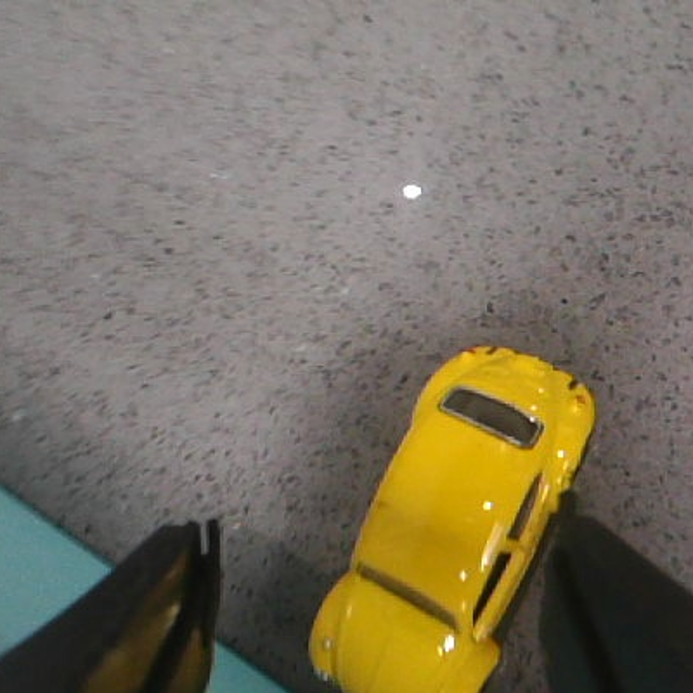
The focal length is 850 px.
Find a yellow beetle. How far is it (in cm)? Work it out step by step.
Pixel: (487, 459)
Endpoints: (375, 500), (525, 571)
Apparent size = sqrt((525 - 375)**2 + (571 - 500)**2) = 166 px
True size ~ 4.1 cm
Depth = focal length * true size / apparent size = 850 * 4.1 / 166 = 21.0 cm
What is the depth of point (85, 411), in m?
0.295
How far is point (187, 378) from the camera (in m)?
0.284
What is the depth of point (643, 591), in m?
0.092
